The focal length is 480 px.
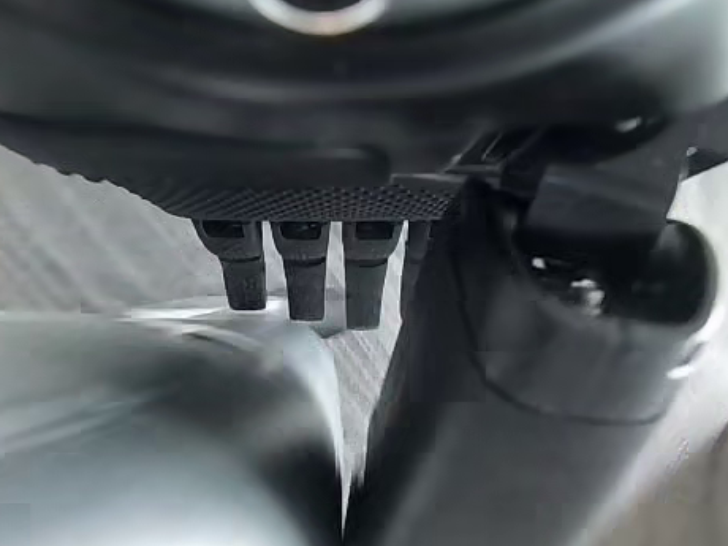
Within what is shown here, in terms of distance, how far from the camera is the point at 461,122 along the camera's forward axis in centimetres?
6.5

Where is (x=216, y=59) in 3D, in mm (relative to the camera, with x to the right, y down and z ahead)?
(-22, -31, 72)

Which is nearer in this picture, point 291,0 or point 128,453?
point 291,0

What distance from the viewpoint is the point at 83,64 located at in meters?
0.072

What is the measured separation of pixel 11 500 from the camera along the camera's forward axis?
8.2cm

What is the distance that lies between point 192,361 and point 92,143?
68 millimetres

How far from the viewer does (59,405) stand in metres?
0.112

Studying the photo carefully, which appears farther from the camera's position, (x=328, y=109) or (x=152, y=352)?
(x=152, y=352)

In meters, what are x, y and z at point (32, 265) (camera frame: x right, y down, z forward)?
(-0.326, -0.007, 0.469)

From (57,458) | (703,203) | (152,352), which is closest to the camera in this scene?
(57,458)

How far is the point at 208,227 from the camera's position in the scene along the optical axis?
0.152 metres

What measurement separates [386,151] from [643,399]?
0.050 m

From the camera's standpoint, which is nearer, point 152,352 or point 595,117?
point 595,117

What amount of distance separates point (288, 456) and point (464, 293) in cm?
7.3

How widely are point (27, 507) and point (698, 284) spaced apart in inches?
4.33

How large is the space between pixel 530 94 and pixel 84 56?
0.064 metres

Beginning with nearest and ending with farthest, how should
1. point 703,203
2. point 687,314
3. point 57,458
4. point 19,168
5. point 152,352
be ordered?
point 687,314, point 57,458, point 152,352, point 19,168, point 703,203

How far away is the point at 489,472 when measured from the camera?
0.074 m

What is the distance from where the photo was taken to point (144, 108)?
76 millimetres

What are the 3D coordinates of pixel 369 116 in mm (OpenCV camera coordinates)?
(1, -24, 76)

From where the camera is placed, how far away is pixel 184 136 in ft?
0.261

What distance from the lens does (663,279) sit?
0.211ft
